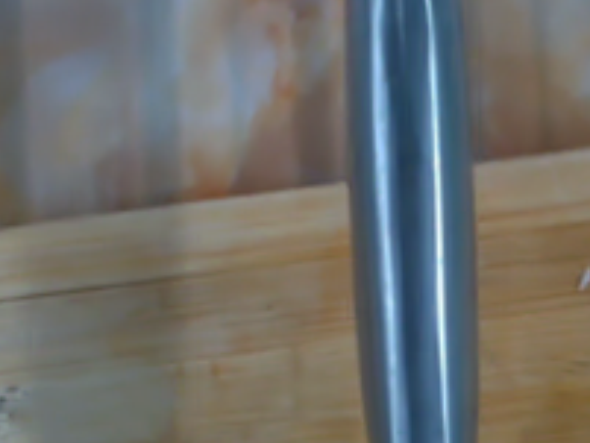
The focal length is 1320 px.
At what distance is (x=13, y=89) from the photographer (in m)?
0.358

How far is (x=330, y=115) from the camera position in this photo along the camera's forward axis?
1.133ft

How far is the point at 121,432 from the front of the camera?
0.327m

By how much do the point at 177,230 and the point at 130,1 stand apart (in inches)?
2.61

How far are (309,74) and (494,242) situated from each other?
68mm

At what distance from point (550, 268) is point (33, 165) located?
137 mm

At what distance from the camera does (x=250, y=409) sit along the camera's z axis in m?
0.323

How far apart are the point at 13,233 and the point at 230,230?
0.176 ft

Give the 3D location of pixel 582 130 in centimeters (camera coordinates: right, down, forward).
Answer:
(7.4, -2.3, 33.5)

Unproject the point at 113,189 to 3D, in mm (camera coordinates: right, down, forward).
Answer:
(-47, -8, 352)

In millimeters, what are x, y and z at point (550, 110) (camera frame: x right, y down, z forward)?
(65, -29, 337)

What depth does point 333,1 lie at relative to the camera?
34.8cm

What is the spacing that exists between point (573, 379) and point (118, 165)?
130 mm

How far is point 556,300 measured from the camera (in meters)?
0.315

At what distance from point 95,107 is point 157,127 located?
0.056ft

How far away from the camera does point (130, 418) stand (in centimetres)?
32.7

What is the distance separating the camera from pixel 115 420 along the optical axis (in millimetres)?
328

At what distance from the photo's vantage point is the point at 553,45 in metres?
0.338
